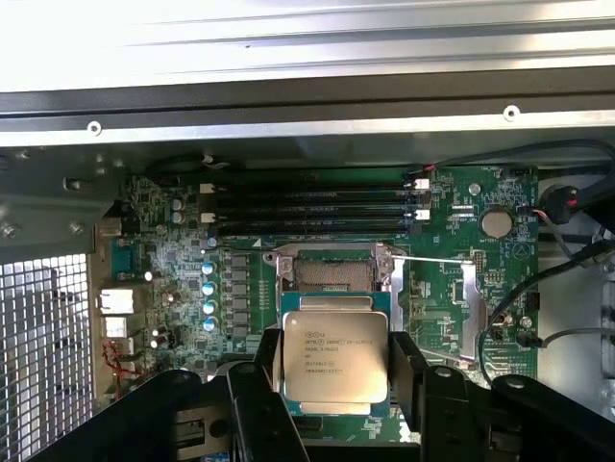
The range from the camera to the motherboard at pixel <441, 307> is 270 millimeters.
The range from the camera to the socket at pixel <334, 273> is 269 millimeters.
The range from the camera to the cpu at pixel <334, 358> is 139 millimeters.
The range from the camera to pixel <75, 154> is 169 millimeters.
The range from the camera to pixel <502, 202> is 265 millimeters.
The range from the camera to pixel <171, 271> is 285 millimeters.
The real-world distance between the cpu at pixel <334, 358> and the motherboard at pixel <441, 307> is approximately 157 millimeters.
